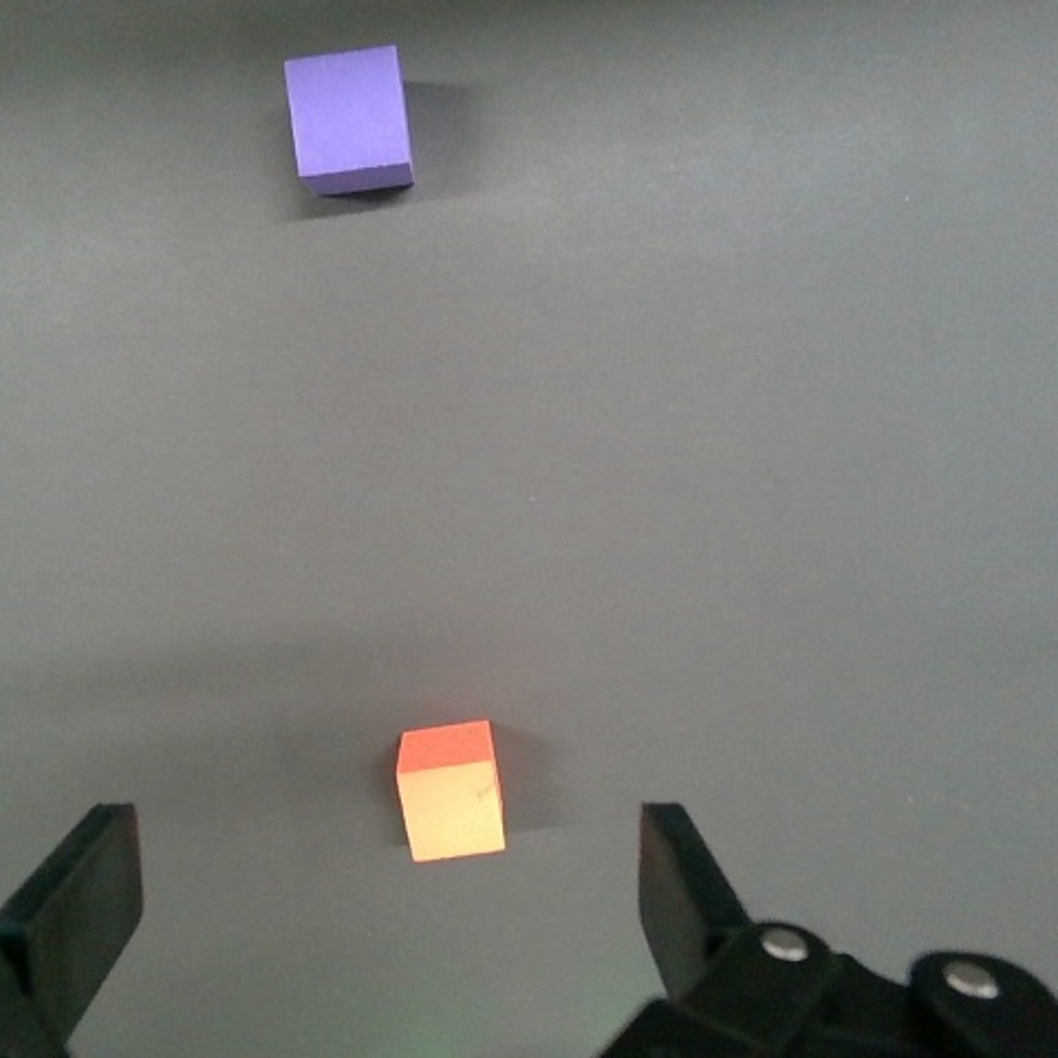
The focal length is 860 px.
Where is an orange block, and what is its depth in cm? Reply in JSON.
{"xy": [450, 792], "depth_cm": 54.3}
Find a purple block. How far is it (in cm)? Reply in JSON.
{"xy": [351, 115], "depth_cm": 46.3}
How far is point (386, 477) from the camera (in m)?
0.56
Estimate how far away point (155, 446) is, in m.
0.56
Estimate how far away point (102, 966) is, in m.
0.13
